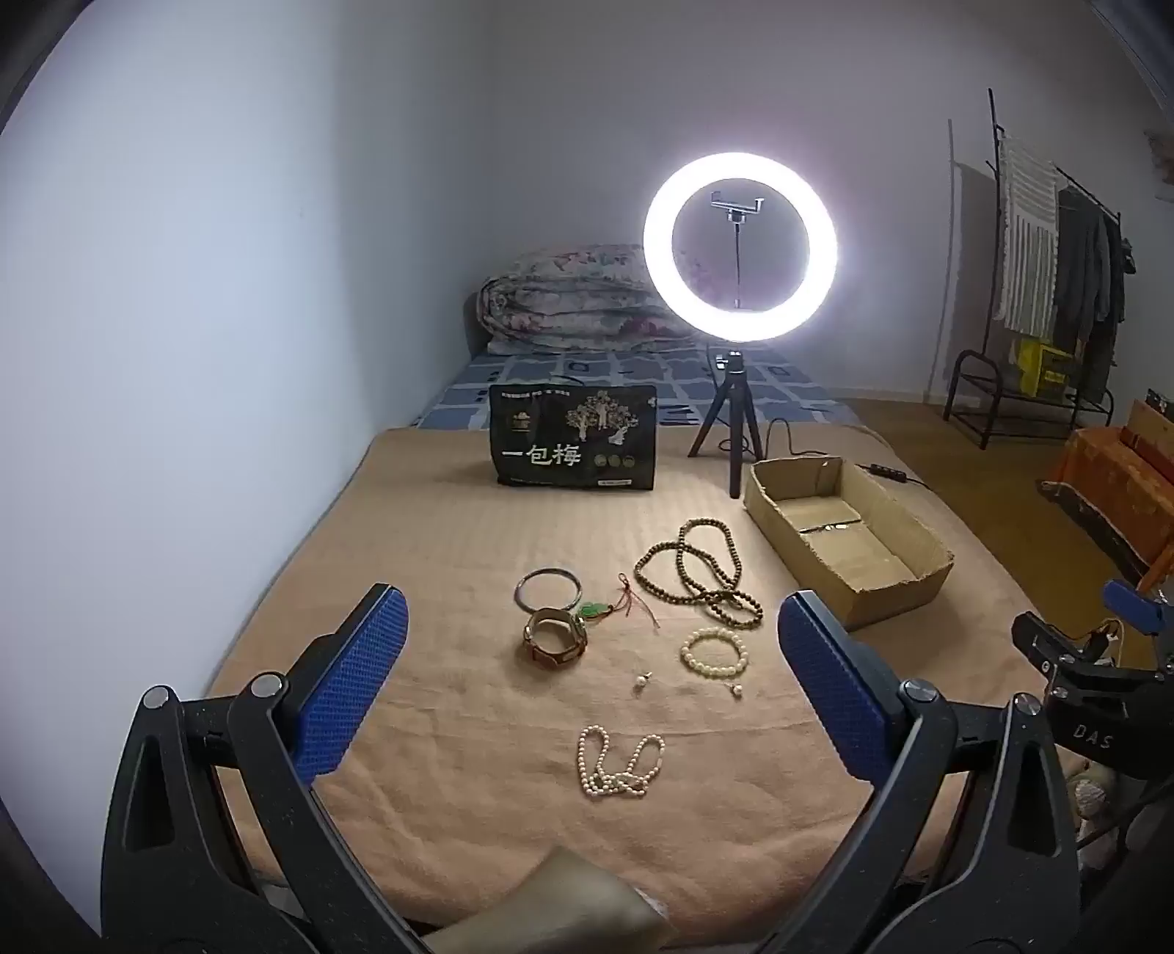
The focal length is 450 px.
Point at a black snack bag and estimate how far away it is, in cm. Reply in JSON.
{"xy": [552, 435], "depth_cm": 63.0}
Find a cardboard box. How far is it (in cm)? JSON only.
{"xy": [841, 534], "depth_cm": 51.7}
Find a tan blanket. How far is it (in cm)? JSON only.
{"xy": [454, 789], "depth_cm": 26.6}
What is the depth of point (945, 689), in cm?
29.4
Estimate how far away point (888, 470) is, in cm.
64.7
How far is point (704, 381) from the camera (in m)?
1.109
